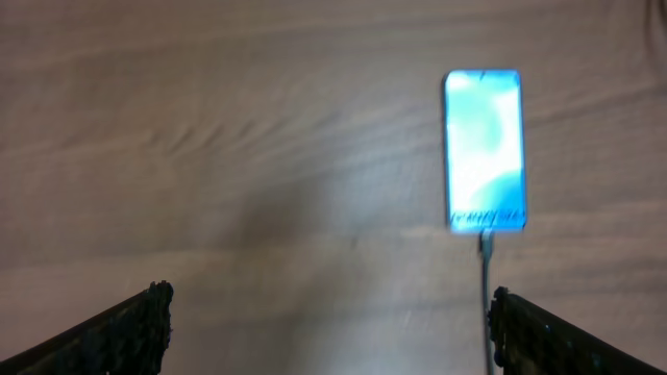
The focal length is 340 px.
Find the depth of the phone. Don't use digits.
thirty-three centimetres
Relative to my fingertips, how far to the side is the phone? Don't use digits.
right: fifteen centimetres
